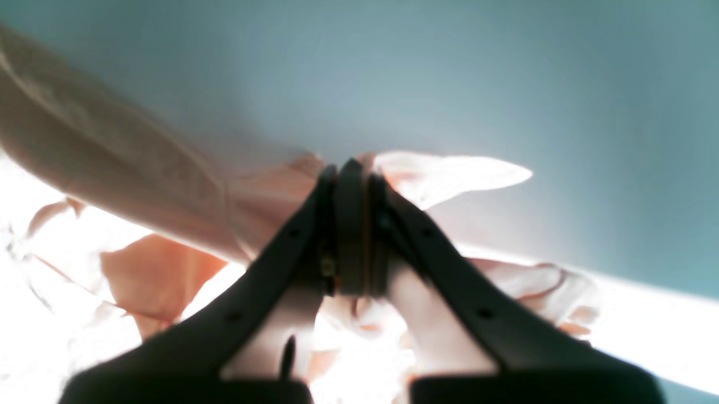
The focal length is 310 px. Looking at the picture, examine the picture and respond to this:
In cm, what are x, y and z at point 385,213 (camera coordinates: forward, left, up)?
(9.4, -0.8, -0.3)

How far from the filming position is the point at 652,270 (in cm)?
19.9

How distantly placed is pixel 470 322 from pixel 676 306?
0.780 feet

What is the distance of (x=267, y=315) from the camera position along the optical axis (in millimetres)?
59

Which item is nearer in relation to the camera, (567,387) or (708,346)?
(567,387)

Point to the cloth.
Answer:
[167,185]

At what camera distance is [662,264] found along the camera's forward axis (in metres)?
0.199

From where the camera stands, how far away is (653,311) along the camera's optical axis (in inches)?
7.78

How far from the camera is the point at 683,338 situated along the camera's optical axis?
196 millimetres

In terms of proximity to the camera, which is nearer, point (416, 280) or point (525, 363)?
point (525, 363)

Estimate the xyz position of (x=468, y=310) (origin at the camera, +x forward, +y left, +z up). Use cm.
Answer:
(5.9, -2.1, -2.0)

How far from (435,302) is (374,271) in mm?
35

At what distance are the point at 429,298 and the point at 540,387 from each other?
3.1 cm

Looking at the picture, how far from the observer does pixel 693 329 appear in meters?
0.196

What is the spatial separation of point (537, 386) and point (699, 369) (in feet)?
0.873

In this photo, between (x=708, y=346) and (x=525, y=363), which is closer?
(x=525, y=363)

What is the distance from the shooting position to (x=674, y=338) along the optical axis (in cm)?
19.6

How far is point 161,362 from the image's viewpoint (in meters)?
0.048
